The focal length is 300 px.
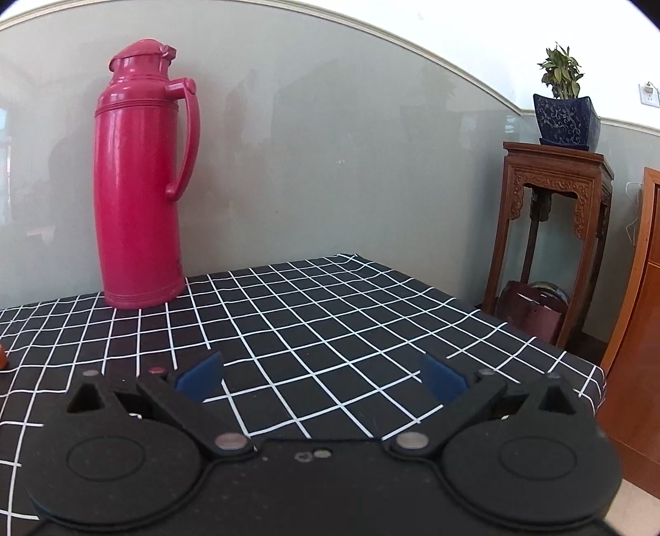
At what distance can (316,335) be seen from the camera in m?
0.347

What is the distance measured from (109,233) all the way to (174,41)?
370 millimetres

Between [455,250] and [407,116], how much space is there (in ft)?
1.496

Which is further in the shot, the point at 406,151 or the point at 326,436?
the point at 406,151

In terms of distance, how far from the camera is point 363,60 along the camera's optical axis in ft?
1.894

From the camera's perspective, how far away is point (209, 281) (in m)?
0.496

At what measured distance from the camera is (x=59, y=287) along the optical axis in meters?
0.398

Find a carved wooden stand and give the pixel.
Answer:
(589, 240)

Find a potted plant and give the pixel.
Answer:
(565, 111)

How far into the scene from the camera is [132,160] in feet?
1.075

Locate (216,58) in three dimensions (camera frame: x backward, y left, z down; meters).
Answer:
(-0.430, 0.197, -0.409)

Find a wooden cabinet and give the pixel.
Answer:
(644, 330)

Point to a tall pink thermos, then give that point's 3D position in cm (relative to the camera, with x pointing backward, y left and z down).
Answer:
[140, 186], at (-34.5, 24.4, -12.6)

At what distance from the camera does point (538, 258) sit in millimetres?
1019

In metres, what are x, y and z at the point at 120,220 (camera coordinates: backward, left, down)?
(-0.348, 0.278, -0.082)

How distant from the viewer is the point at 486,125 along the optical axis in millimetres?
864

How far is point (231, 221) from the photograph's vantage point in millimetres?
547

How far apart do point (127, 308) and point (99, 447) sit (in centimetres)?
40.4

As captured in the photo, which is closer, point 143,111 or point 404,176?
point 143,111

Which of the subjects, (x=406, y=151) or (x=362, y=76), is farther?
(x=406, y=151)

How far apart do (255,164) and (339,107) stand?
9.00 inches
